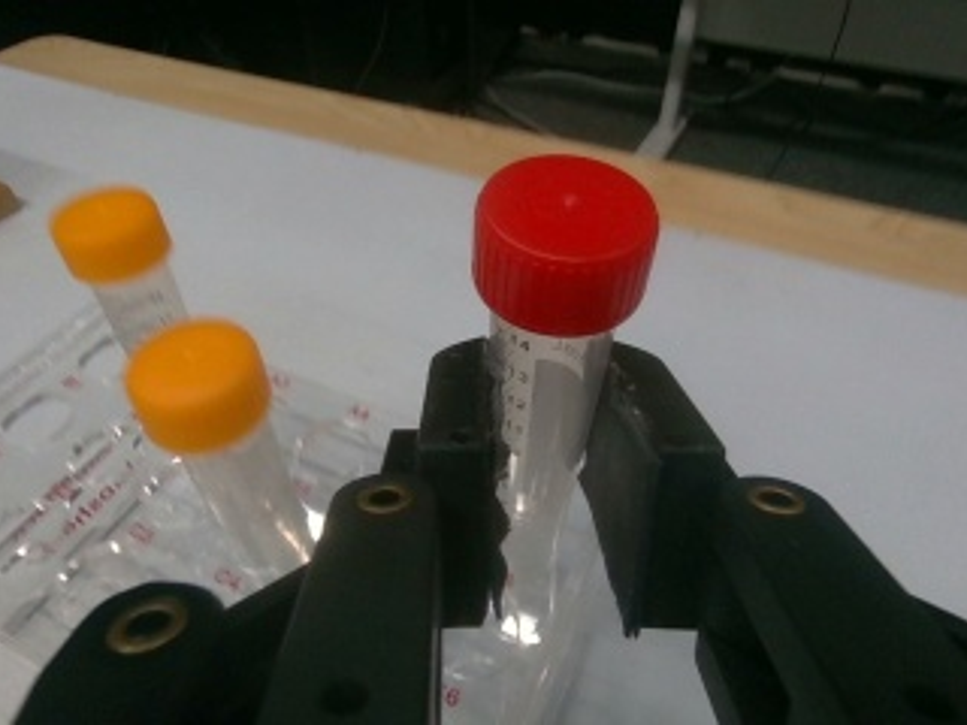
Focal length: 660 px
Query: I'm trying to tell which is farther from the camera, the orange cap located at (197, 391) or the orange-capped tube located at (110, 234).
Result: orange-capped tube
Query: How much jaw opening does the orange cap located at (197, 391) require? In cm, please. Roughly is fine. Digits only.
Result: 2
Query: Please determine how far apart the orange cap located at (197, 391) and the orange-capped tube located at (110, 234) are. In cm, please. Roughly is fine. Digits only.
Result: 5
